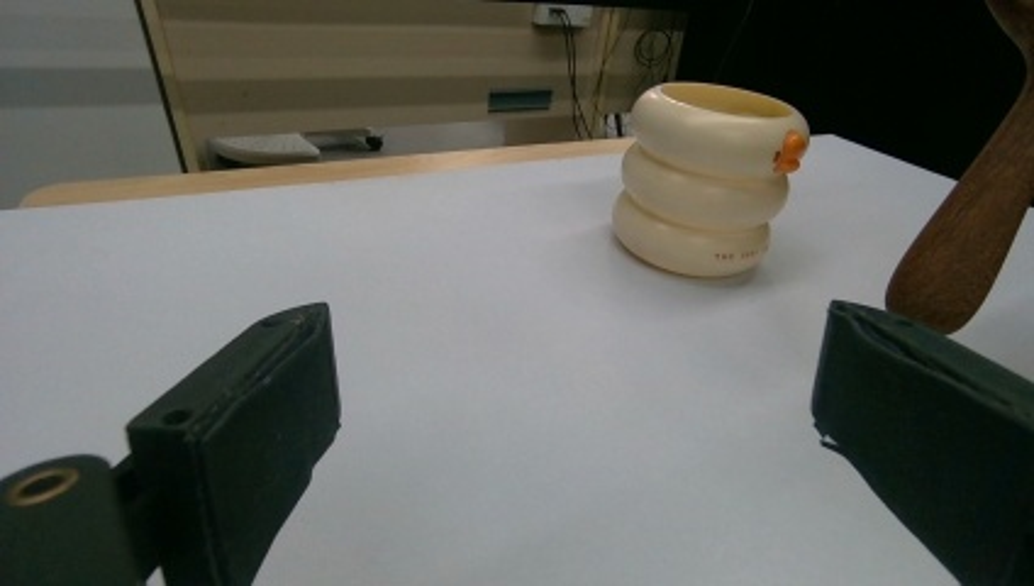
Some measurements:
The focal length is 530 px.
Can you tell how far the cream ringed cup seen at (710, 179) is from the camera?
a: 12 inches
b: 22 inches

a: 12 inches

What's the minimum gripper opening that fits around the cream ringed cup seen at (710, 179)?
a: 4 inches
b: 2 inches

a: 4 inches

